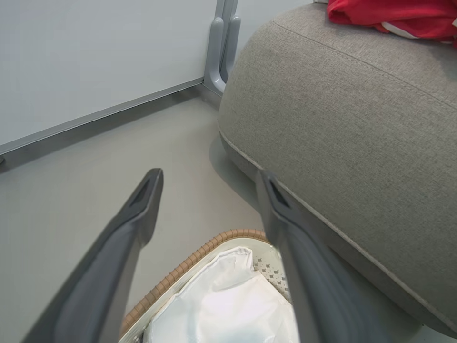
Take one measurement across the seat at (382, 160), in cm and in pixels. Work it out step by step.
Physical size: about 33.3 cm
Endpoints: (350, 264), (421, 40)
Apparent size = sqrt((421 - 350)^2 + (264 - 40)^2) = 235 px
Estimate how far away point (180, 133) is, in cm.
61.4
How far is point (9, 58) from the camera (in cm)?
34.0
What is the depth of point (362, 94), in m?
0.266
